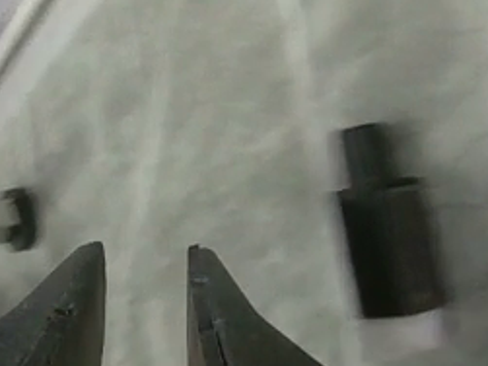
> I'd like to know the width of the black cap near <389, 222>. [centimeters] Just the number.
1.6
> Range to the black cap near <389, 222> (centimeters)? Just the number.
13.3
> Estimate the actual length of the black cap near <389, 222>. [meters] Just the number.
0.035
